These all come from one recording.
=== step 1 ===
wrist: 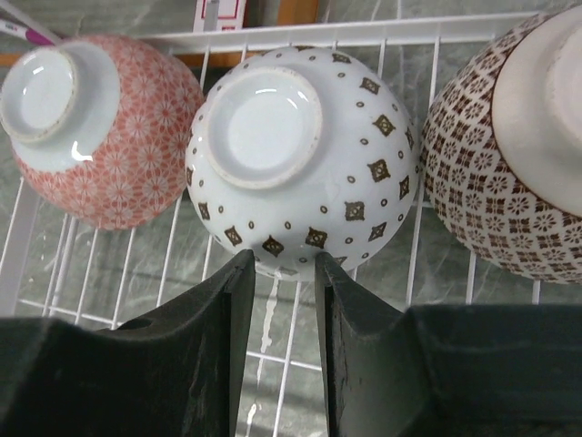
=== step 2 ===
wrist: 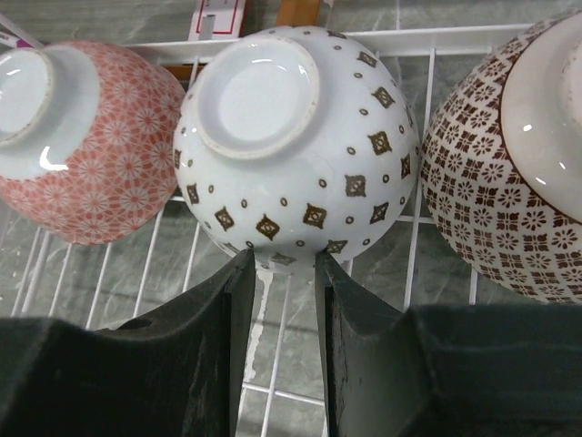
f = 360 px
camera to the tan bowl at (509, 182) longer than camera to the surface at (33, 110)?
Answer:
Nope
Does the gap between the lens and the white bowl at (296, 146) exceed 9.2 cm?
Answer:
Yep
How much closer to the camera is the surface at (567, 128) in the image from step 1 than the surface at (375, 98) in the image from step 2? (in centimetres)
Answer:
2.5 cm
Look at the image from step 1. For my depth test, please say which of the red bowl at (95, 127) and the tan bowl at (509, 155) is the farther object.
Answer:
The red bowl
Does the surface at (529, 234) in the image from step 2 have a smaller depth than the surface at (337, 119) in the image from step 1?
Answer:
Yep
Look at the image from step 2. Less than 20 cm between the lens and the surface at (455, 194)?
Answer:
Yep
